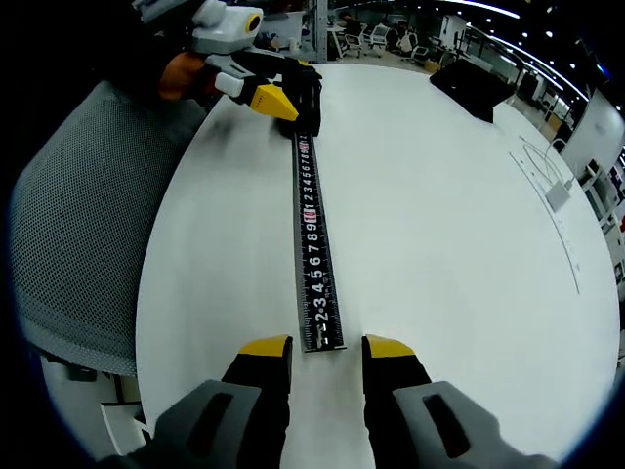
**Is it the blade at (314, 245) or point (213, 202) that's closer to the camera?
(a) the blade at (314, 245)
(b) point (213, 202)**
(a)

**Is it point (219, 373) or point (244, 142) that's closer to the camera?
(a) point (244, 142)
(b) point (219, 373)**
(b)

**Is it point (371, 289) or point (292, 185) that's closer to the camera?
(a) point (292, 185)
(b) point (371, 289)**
(b)

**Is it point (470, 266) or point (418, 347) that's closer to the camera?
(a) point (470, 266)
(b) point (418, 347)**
(b)

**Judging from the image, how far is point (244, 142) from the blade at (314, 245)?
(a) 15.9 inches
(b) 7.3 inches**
(b)

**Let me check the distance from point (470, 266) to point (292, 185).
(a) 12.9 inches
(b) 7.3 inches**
(b)

